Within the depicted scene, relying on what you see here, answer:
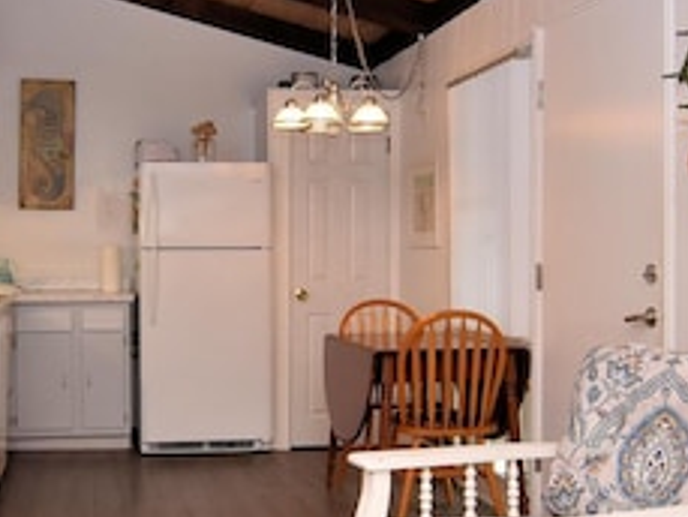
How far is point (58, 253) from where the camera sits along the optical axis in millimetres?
6081

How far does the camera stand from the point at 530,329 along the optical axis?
4408 mm

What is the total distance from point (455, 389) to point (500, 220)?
140 centimetres

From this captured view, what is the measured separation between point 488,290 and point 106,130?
241 cm

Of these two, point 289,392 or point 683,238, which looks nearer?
point 683,238

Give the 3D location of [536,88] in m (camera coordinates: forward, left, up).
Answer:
(4.22, -0.72, 0.66)

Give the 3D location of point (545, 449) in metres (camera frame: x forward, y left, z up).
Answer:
(2.65, -0.47, -0.46)

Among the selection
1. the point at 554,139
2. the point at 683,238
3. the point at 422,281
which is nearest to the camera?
the point at 683,238

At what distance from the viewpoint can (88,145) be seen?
6123mm

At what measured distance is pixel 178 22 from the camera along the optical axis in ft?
20.6

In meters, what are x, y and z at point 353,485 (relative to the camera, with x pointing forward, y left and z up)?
(4.96, -0.03, -1.05)

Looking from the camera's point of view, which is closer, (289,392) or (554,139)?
(554,139)

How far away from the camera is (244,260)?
223 inches

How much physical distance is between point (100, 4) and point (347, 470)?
3.08m

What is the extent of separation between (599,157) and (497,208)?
66.6 inches

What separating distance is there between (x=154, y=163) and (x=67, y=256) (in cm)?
97

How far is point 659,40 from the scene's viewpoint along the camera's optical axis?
3.35 metres

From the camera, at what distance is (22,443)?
5.56 meters

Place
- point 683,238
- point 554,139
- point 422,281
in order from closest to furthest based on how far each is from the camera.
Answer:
point 683,238 → point 554,139 → point 422,281

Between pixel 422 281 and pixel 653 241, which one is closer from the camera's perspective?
pixel 653 241

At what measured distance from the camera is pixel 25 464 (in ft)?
17.1

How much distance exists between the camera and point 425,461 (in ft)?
8.27

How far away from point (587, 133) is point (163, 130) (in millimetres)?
3085
